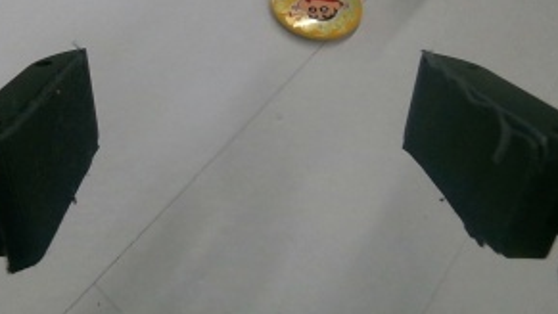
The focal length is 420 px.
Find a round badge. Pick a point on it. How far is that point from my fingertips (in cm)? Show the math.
Where the fingertips would meet: at (242, 97), depth ~ 10.8 cm
Round badge: at (315, 2), depth ~ 19.7 cm
Ahead = object depth - fingertip depth = 19.7 - 10.8 = 8.9 cm
Right of the fingertips ~ 3.8 cm
Down from the fingertips ~ -4.9 cm
Total distance = sqrt(ahead**2 + right**2 + down**2) = sqrt(8.9**2 + 3.8**2 + (-4.9)**2) = 10.8 cm
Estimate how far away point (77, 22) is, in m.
0.196
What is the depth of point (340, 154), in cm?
17.0
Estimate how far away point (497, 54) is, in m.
0.196
